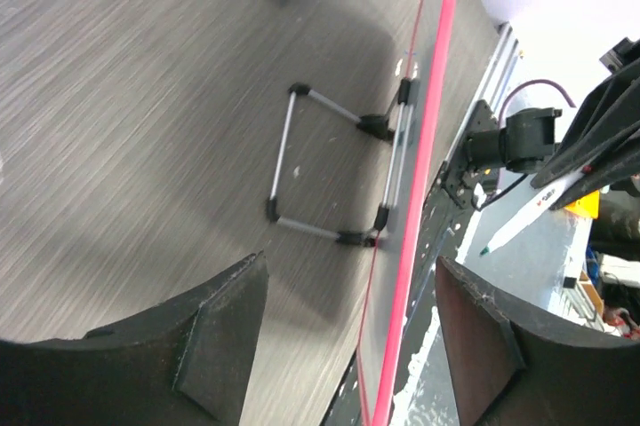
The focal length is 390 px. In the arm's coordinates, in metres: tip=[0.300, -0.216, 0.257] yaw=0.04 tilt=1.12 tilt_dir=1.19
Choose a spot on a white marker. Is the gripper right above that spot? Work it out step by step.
White marker: at (535, 208)
Spot straight below the gripper: (173, 255)
Gap right in the picture: about 0.144 m
Gap up in the picture: about 0.031 m
Picture right, in the arm's axes = (cos(yaw), sin(yaw)) = (cos(0.04), sin(0.04)) = (0.999, 0.040)
Picture up, in the arm's axes = (-sin(yaw), cos(yaw)) = (-0.040, 0.999)
Move = gap right * picture right + gap up * picture up = 0.144 * (0.999, 0.040) + 0.031 * (-0.040, 0.999) = (0.143, 0.037) m
Target = tip + move = (0.300, -0.216) + (0.143, 0.037) = (0.443, -0.179) m
Distance to move = sqrt(0.143^2 + 0.037^2) = 0.148 m
Lined up (within 0.02 m)? 0.148 >= 0.02, so no
